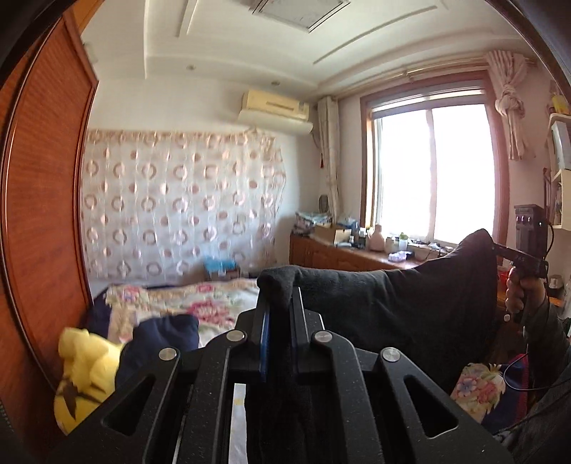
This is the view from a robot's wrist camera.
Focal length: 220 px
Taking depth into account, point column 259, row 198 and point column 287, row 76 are 4.6 ft apart.
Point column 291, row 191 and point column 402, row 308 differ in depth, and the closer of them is point column 402, row 308.
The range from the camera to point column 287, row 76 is 6.1 ft.
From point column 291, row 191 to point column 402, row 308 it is 8.0 ft.
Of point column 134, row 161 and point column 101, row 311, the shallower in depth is point column 101, row 311.
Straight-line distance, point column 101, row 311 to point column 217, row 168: 5.5 ft.
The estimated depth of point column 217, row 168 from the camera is 6.8 ft.
